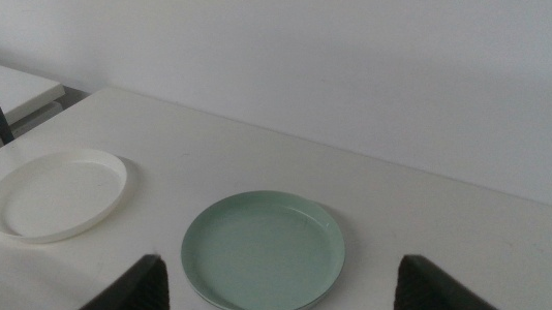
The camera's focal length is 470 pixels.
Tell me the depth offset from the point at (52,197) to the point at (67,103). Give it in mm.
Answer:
419
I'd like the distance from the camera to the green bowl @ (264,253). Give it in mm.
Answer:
533
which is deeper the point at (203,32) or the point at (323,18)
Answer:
point at (203,32)
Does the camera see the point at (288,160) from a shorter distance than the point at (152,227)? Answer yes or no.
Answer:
No
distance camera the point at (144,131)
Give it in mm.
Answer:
752
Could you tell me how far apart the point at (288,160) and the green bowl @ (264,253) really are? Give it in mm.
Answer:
192
